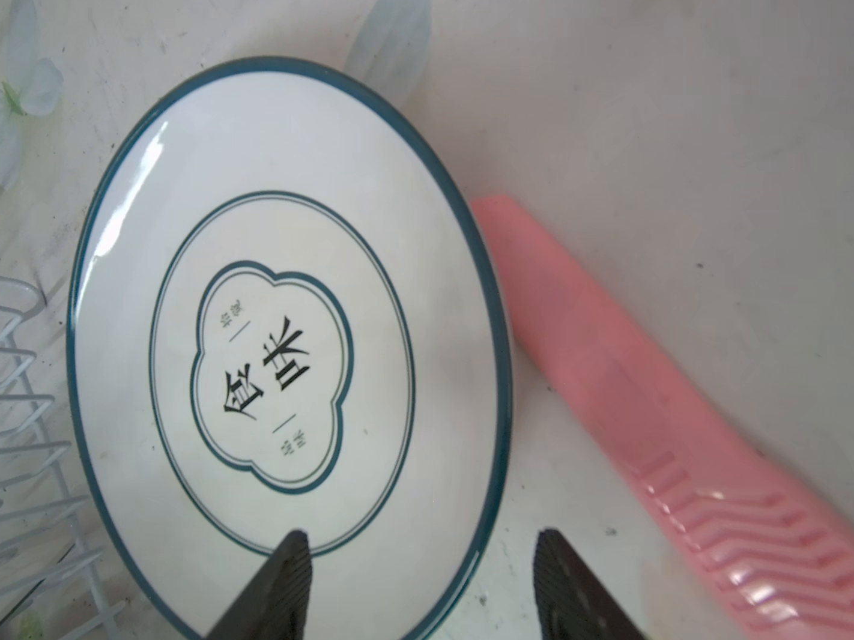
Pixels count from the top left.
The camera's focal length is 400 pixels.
Q1. What is the depth value of the round white plate seen at (x=293, y=240)? Use a full sentence.
A1. From where the picture was taken, the round white plate seen at (x=293, y=240) is about 149 millimeters away.

Q2. Operator question: is the round white plate seen at (x=293, y=240) to the gripper's left in this view? Reply YES or NO.
A2. YES

Q3. how far up or down should you move the gripper, in its own frame, to line up on the round white plate seen at (x=293, y=240)? Use a full sentence.
A3. Looking through the wrist camera, the vertical separation between the gripper's forward line and the round white plate seen at (x=293, y=240) is 46 millimeters up.

